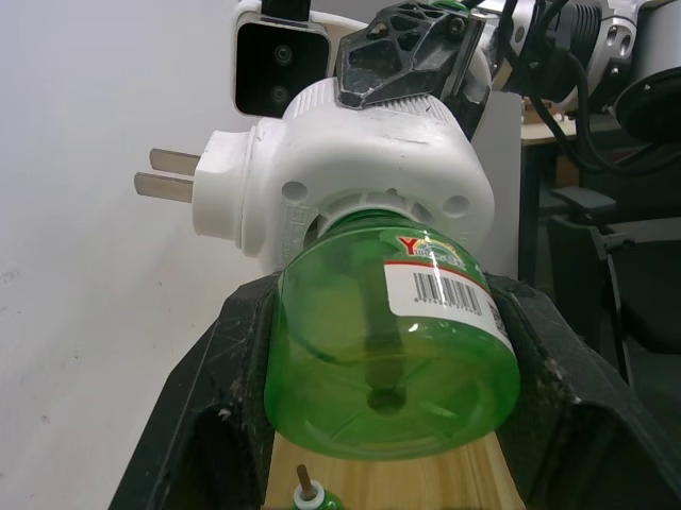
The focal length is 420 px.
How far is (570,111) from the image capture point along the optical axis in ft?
0.845

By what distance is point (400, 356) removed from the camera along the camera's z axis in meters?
0.061

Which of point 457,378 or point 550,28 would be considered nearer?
point 457,378

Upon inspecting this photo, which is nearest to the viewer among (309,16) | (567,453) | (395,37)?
(567,453)

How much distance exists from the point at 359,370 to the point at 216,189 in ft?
0.190

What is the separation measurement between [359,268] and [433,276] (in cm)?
1.2

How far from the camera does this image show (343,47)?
132 millimetres

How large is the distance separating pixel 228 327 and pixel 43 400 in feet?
0.686

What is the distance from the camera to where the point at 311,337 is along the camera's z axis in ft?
0.212

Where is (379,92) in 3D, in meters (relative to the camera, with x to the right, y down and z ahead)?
(0.011, -0.042, 0.109)

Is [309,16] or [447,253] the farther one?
[309,16]

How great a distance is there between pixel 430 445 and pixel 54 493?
0.236 metres

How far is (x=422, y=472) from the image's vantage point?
35.6cm

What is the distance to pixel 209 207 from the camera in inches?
3.92

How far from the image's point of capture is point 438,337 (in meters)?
0.061

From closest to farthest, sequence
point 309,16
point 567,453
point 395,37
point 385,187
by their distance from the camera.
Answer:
point 567,453
point 385,187
point 395,37
point 309,16

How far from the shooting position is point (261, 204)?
98mm

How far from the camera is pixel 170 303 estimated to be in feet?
1.121

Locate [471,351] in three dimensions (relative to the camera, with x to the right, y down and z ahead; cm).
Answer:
(2.0, 1.4, 6.1)

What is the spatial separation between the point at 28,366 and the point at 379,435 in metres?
0.217

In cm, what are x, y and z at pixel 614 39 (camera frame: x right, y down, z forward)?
(15.6, -12.2, 23.3)

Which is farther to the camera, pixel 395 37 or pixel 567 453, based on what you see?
pixel 395 37

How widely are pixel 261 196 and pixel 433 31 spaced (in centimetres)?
8.2
